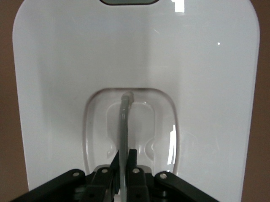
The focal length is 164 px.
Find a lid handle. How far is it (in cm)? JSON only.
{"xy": [123, 126], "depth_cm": 16.0}
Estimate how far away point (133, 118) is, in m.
0.171
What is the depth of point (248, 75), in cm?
15.9
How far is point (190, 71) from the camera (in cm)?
15.7
